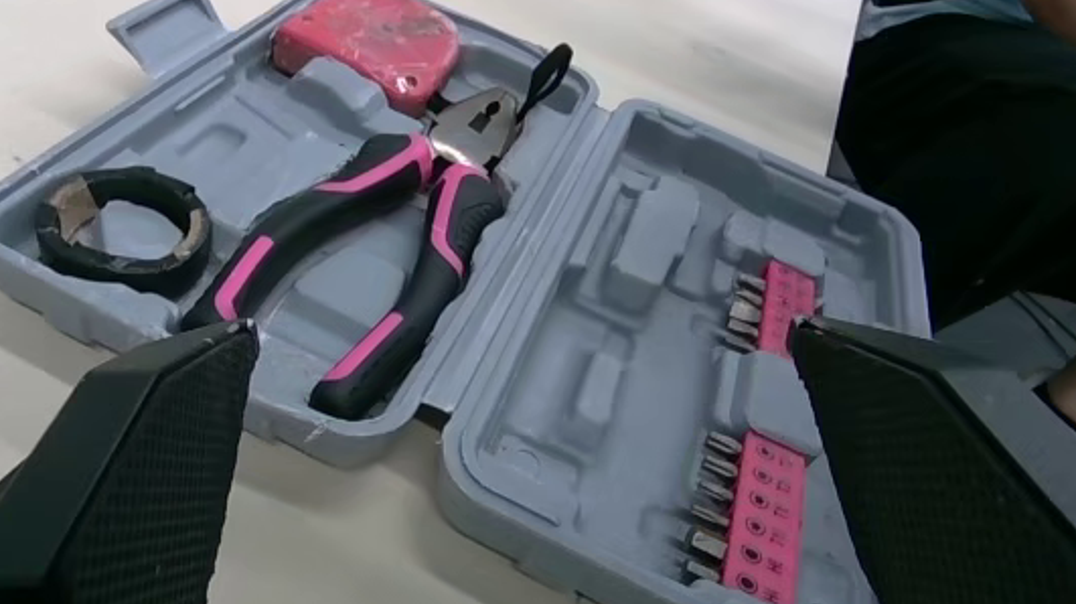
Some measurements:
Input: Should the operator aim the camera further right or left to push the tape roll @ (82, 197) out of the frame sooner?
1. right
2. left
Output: 1.
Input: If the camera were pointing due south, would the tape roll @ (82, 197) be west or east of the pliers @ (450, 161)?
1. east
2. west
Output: 1.
